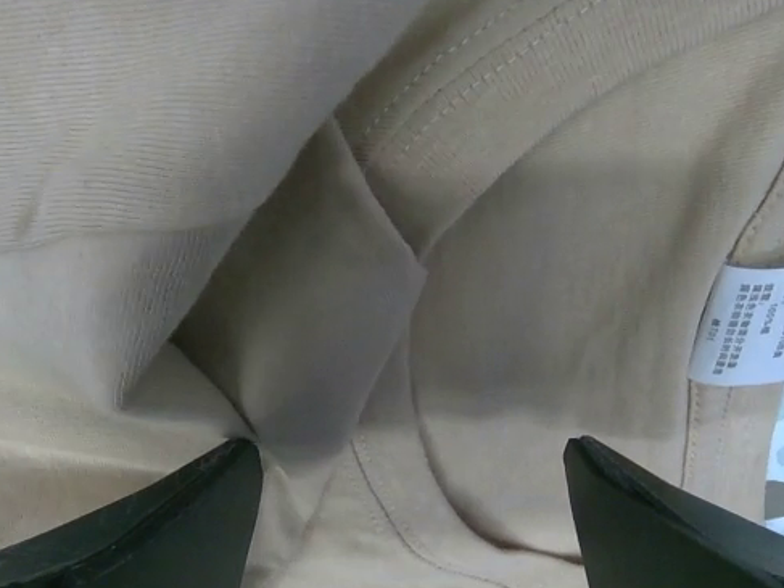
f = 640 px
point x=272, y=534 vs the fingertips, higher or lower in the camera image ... Lower.
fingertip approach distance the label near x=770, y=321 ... 0.7in.
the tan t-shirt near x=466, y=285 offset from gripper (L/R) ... Right 0.5in.
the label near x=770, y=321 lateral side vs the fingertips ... Right.
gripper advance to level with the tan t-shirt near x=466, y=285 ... 0.8in.
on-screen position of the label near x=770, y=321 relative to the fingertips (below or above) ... Above.
